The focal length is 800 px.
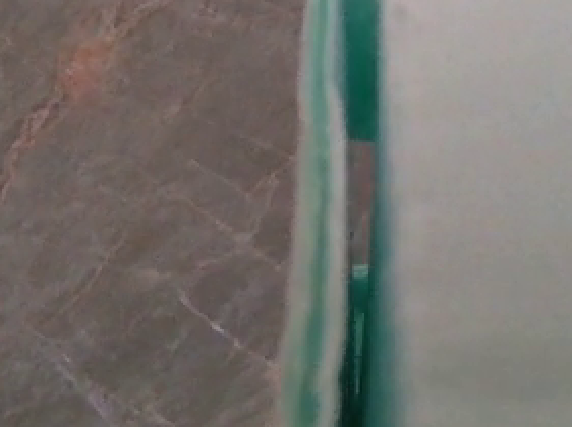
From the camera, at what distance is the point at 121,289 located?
139 millimetres

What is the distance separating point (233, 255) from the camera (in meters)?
0.14

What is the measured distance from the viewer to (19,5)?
0.17m

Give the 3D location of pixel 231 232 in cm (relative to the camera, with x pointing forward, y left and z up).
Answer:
(14.4, 0.9, -0.3)

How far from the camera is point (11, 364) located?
134mm

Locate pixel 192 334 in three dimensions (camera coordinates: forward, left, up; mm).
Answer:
(136, 15, -20)

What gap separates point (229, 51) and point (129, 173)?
33mm

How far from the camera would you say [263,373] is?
5.23 inches

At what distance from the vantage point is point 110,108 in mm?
156

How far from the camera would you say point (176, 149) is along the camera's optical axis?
15.2cm

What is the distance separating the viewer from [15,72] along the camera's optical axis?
0.16 m

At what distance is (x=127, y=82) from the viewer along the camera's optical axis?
0.16 m

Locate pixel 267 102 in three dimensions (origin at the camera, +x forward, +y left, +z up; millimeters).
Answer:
(156, 3, 22)
